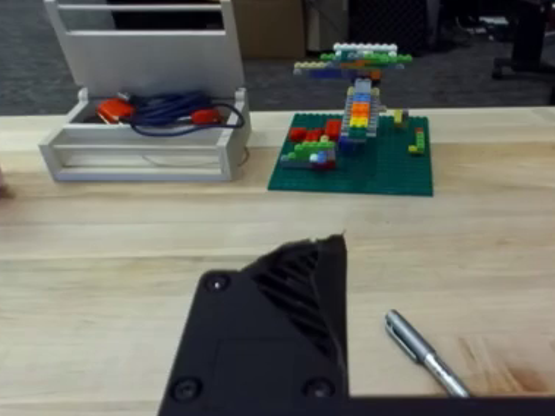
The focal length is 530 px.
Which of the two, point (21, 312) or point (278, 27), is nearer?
point (21, 312)

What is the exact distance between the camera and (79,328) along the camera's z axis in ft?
1.334

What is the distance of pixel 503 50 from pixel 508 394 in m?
3.204

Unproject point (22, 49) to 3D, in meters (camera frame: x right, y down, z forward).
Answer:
(-1.603, -1.013, 3.647)

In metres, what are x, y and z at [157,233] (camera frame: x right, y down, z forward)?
(-0.104, 0.023, 0.489)

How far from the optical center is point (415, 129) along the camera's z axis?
569 mm

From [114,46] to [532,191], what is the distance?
0.446 meters

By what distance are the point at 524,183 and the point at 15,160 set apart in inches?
21.17

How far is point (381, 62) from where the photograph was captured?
0.521 metres

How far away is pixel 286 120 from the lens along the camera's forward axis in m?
0.646

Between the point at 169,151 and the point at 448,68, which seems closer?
the point at 169,151

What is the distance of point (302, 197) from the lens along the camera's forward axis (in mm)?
515

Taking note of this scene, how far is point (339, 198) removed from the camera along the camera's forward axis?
507 millimetres

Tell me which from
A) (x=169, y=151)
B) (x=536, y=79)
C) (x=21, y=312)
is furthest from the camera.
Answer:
(x=536, y=79)

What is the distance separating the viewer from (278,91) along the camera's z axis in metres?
2.841

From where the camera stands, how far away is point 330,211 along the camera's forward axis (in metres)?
0.491

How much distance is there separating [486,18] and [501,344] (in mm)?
3581

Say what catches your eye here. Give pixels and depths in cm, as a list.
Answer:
- thin silver pen (426,355): 33.9 cm
